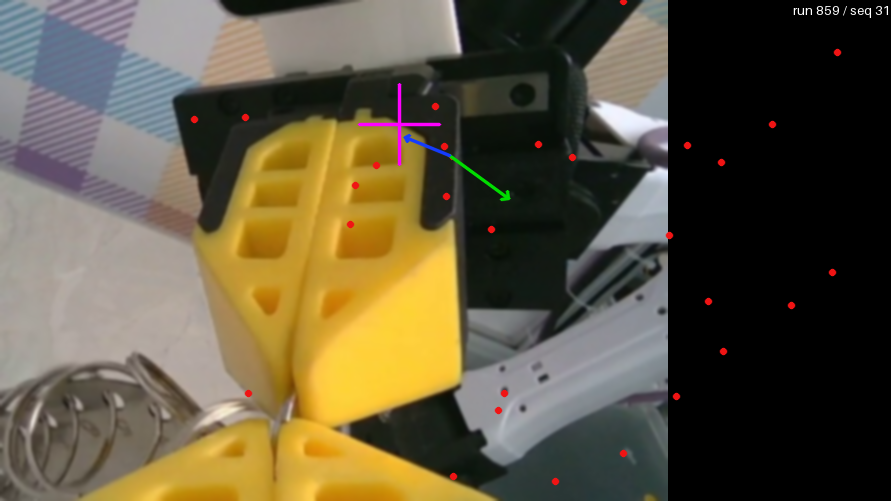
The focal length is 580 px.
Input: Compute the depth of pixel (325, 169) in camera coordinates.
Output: Maybe 11.9 centimeters.
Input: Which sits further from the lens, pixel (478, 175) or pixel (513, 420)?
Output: It's pixel (513, 420).
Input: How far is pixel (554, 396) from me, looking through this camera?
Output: Looks like 44.3 centimeters.
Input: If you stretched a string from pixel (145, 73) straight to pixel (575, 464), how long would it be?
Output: Roughly 68.2 centimeters in a straight line.
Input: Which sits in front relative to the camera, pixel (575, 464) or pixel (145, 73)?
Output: Pretty sure it's pixel (145, 73).
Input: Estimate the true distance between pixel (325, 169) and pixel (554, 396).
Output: Approximately 38.2 centimeters.
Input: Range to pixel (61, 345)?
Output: Estimated at 49.9 centimeters.
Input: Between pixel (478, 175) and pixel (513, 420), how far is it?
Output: Estimated: 33.9 centimeters.
